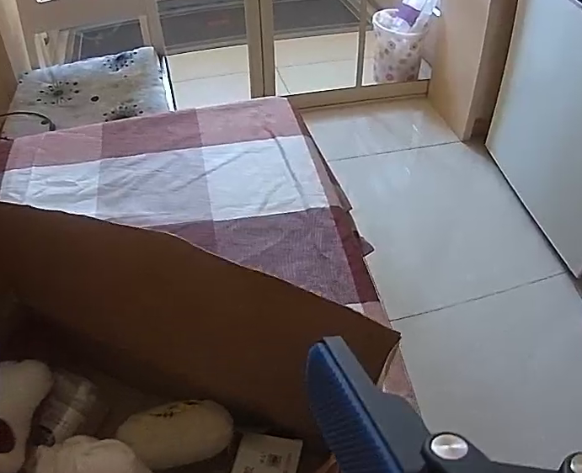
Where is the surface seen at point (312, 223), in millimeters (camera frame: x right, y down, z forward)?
(19, -12, 472)

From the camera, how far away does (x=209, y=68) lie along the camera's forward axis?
1.837 meters

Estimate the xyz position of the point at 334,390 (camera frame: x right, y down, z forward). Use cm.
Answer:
(1.0, 3.2, 10.4)

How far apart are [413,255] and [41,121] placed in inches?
39.91

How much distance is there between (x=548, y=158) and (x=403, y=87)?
2.251ft

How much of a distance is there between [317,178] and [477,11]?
1.223 metres

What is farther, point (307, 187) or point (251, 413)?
point (307, 187)

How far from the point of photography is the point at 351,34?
196.0 centimetres

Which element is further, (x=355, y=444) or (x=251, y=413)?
(x=251, y=413)

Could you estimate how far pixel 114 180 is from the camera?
499mm

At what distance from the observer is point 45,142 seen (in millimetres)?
535

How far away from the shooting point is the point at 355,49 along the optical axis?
6.247ft

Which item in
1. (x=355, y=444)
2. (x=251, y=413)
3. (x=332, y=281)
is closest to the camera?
(x=355, y=444)

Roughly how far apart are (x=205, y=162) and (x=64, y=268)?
279 millimetres

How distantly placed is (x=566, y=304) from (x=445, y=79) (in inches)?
34.31

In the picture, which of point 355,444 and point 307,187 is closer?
point 355,444

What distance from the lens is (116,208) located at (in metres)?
0.475

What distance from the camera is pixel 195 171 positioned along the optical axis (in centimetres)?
51.3

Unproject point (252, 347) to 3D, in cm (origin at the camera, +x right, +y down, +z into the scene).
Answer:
(-1.8, 5.5, 25.6)

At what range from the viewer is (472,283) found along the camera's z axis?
1337 millimetres

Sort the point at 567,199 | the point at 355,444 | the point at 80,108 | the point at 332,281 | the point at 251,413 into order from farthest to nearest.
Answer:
the point at 567,199, the point at 80,108, the point at 332,281, the point at 251,413, the point at 355,444

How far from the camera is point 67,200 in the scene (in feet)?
1.563

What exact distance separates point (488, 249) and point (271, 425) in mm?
1260
